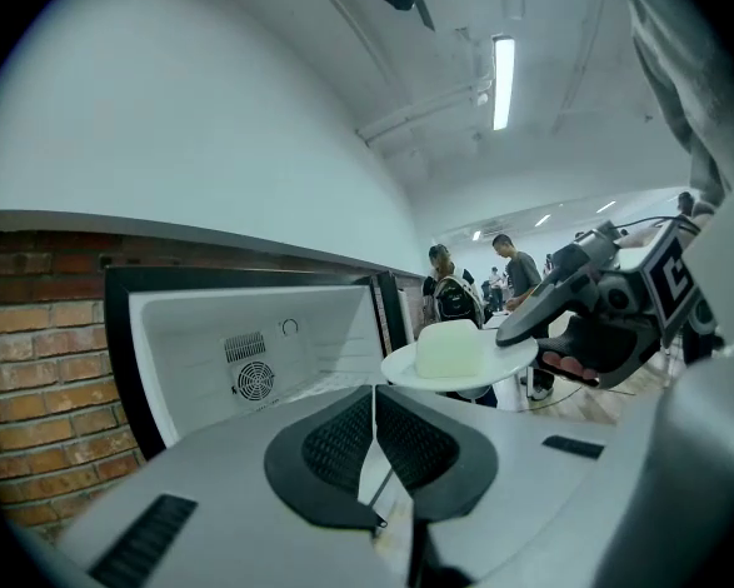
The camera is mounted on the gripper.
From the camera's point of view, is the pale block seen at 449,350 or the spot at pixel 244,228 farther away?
the spot at pixel 244,228
